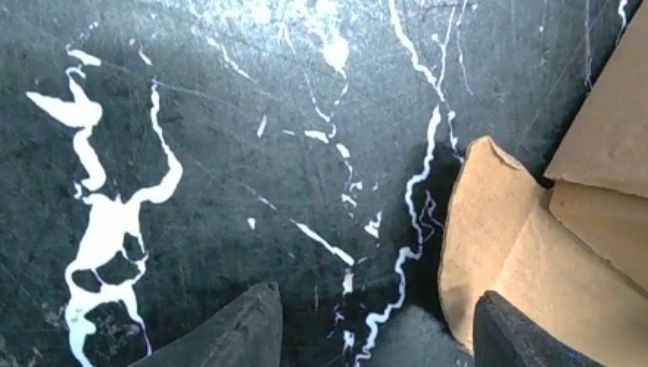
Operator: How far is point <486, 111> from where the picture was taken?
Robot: Approx. 0.159 m.
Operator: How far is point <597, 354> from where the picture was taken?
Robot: Approx. 0.175 m.
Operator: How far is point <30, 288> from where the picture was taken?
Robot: Approx. 0.139 m.
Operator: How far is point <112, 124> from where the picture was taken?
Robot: Approx. 0.138 m.
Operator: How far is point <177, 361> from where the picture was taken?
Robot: Approx. 0.099 m.
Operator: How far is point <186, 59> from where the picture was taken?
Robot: Approx. 0.140 m.
